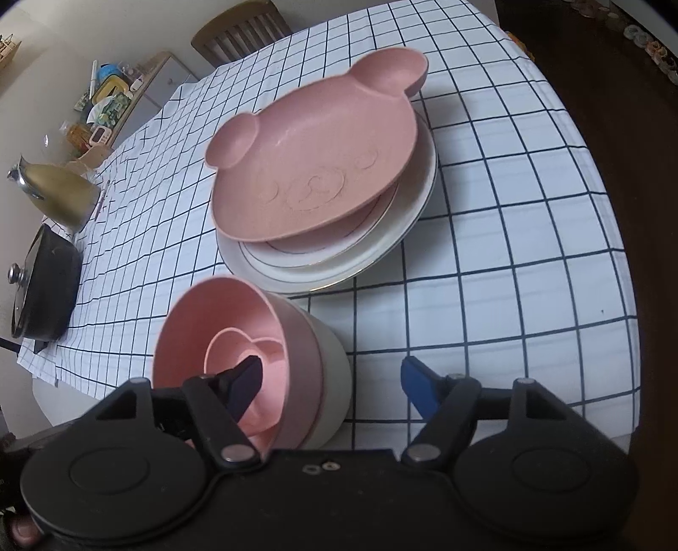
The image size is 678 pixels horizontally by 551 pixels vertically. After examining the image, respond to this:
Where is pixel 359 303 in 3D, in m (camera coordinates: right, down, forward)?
(0.019, 0.011, 0.229)

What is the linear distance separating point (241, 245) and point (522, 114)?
282 mm

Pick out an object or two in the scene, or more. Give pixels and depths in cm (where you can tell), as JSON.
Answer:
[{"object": "pink bear-shaped plate", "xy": [313, 165], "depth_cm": 26.2}, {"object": "black lidded pan", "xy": [38, 292]}, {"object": "small heart-shaped pink bowl", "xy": [237, 343], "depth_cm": 17.9}, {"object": "black grid", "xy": [508, 211], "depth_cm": 19.8}, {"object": "brass kettle", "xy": [55, 195]}, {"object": "cream bowl", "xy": [334, 360]}]

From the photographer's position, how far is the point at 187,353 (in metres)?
0.176

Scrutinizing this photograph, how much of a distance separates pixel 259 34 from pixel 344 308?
4.009ft

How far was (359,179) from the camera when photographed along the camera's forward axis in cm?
23.4

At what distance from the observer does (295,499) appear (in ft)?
0.148

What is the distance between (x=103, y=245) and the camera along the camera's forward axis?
0.504 metres

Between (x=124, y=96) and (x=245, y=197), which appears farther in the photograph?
(x=124, y=96)

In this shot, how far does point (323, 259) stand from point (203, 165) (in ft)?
0.972

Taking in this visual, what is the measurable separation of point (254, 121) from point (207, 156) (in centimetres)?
6.4

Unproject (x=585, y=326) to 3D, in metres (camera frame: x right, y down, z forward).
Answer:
(0.160, 0.024, 0.151)

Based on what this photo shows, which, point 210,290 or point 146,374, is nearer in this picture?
point 210,290

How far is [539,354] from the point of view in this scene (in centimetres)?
16.2

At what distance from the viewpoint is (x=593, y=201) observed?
0.547 feet

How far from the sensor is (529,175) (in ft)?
0.645

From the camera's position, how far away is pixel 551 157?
0.191 metres

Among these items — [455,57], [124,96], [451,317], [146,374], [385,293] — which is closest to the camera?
[451,317]
